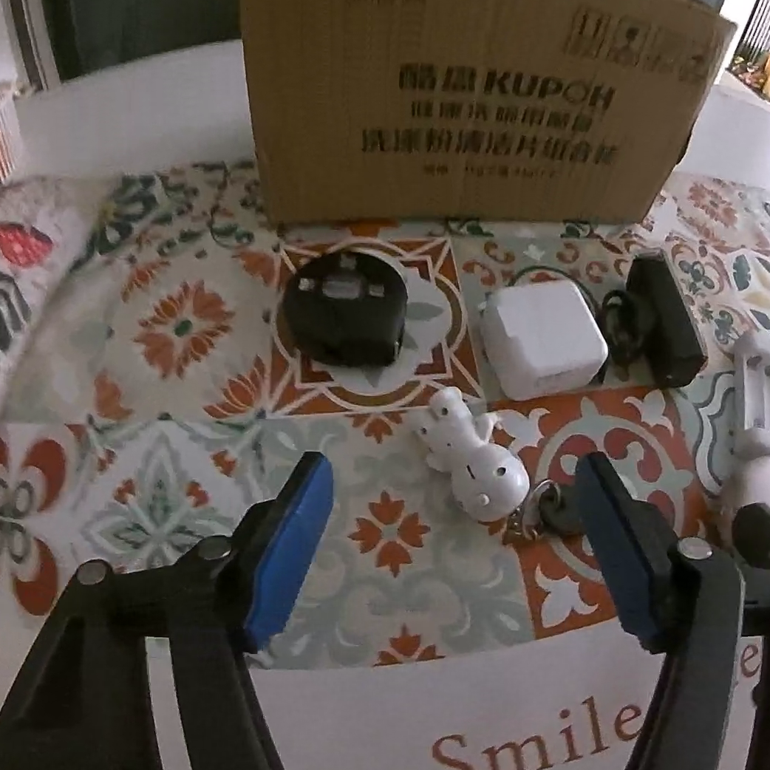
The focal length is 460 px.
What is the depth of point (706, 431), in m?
0.197
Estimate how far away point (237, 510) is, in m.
0.151
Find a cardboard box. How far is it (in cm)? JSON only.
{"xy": [435, 72], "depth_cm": 16.9}
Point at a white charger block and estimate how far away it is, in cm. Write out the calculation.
Position in the image: (542, 339)
Endpoints: (484, 349), (598, 327)
Size in the image = √((598 − 484)² + (349 − 327)²) = 116 px
True size ≈ 4.9 cm
Distance = focal length × true size ÷ size in the image = 460 × 4.9 ÷ 116 = 19.4 cm
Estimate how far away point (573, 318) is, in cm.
18.7
